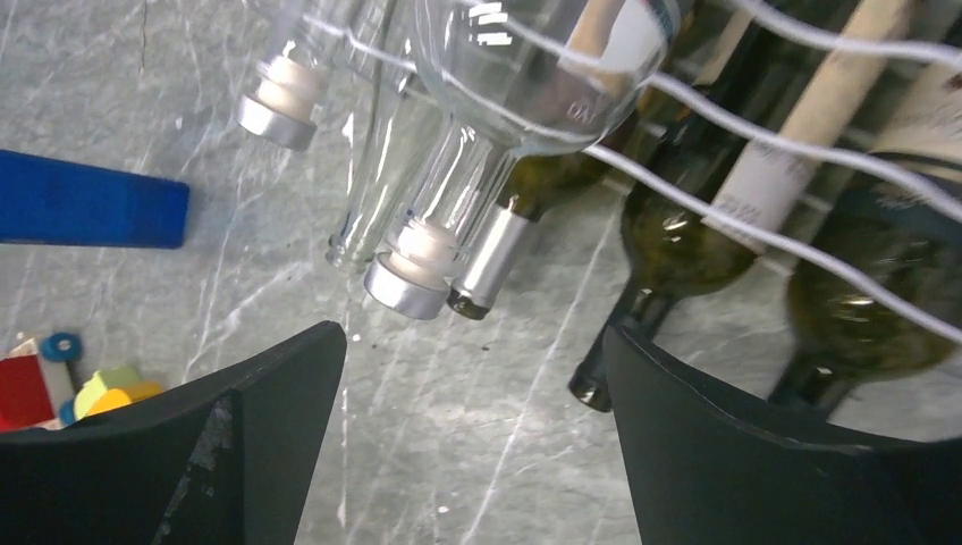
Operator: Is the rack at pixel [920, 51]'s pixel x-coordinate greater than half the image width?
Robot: Yes
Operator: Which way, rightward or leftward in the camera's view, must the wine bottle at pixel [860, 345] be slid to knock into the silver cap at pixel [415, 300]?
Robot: Leftward
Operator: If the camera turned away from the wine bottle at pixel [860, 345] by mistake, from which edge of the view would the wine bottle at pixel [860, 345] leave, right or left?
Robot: Right
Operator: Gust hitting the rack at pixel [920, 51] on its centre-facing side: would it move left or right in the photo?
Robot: Right
